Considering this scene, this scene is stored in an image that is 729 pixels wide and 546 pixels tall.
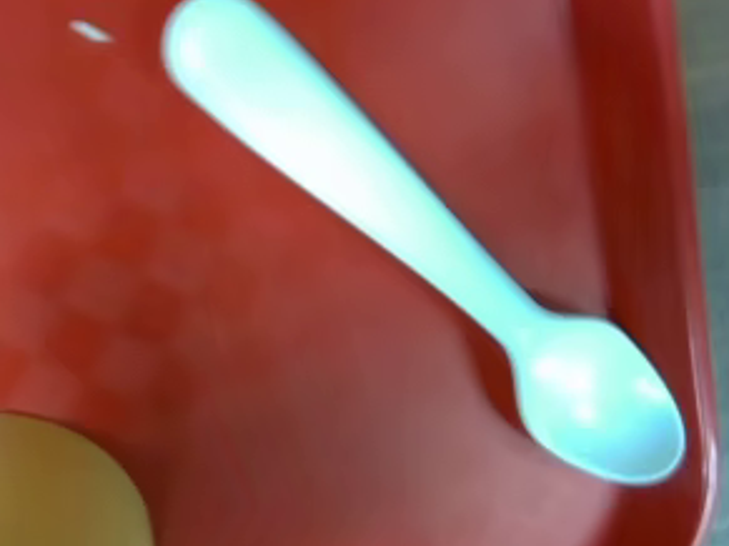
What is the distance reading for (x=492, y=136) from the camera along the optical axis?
19.5cm

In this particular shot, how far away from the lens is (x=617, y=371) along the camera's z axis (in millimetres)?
204

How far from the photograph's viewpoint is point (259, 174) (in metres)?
0.173

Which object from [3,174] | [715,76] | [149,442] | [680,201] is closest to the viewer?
[3,174]

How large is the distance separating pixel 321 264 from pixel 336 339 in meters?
0.018

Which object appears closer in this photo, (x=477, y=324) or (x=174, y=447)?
(x=174, y=447)

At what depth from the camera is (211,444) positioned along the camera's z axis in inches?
7.06

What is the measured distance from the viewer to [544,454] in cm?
21.7

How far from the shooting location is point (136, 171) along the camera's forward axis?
0.163 m

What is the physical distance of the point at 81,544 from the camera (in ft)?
0.437

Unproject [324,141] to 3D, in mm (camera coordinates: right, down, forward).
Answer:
(-9, -26, 167)

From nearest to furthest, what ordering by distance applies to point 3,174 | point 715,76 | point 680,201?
point 3,174, point 680,201, point 715,76

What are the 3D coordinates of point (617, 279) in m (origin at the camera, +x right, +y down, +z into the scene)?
(0.060, 0.002, 0.212)

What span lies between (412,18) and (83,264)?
0.087m

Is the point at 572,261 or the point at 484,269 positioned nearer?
the point at 484,269

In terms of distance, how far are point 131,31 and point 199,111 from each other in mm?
21

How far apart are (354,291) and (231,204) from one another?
3.5cm

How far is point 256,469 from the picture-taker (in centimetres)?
18.5

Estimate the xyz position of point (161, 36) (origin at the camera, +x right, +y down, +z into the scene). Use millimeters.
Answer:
(-40, -47, 160)

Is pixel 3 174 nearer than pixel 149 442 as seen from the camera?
Yes

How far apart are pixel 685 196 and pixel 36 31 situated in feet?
0.477

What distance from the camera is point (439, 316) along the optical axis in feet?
0.647

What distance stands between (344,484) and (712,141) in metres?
0.125
